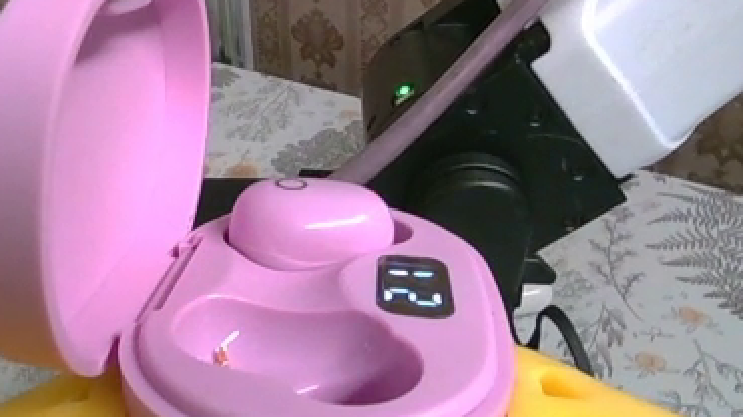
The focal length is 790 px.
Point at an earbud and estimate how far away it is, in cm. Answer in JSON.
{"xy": [290, 225], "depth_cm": 9.3}
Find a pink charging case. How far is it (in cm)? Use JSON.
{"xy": [314, 349], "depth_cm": 8.1}
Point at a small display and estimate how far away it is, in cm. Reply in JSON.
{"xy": [416, 289], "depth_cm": 8.6}
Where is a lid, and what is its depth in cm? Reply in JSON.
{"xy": [85, 115], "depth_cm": 8.8}
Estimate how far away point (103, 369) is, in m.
0.075
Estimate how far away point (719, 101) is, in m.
0.212
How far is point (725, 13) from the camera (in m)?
0.201
